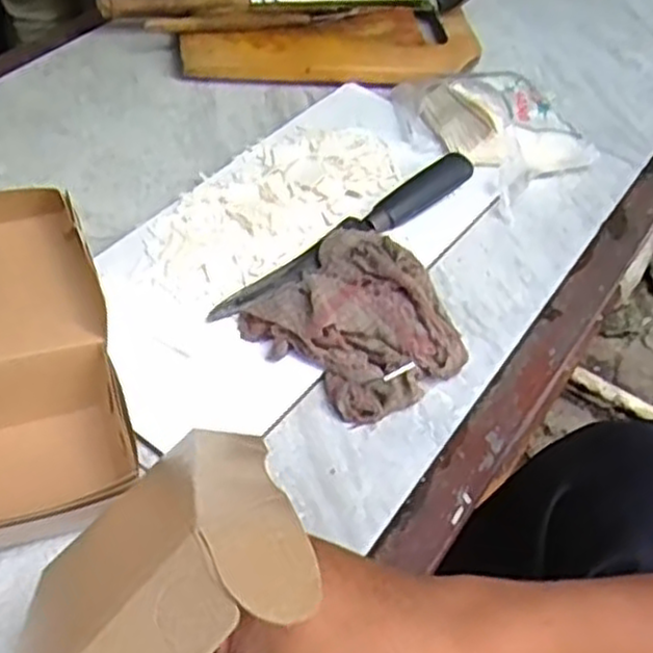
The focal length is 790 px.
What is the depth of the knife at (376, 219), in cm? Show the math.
Edges: (212, 322), (467, 157)
Actual size parallel to the image plane ≈ 22.2 cm
Apparent size = √((467 - 212)² + (322 - 157)²) = 304 px
Distance from the camera = focal length × actual size / apparent size = 790 × 22.2 / 304 = 57.7 cm
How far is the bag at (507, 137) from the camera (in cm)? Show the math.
Edges: (390, 92), (511, 214)
Actual size parallel to the image plane ≈ 14.7 cm
Apparent size = √((511 - 390)² + (214 - 92)²) = 172 px
Distance from the camera = focal length × actual size / apparent size = 790 × 14.7 / 172 = 67.5 cm
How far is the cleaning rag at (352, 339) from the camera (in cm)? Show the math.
Edges: (324, 238), (450, 379)
Actual size parallel to the image plane ≈ 12.6 cm
Apparent size = √((450 - 324)² + (379 - 238)²) = 189 px
Distance from the camera = focal length × actual size / apparent size = 790 × 12.6 / 189 = 52.7 cm
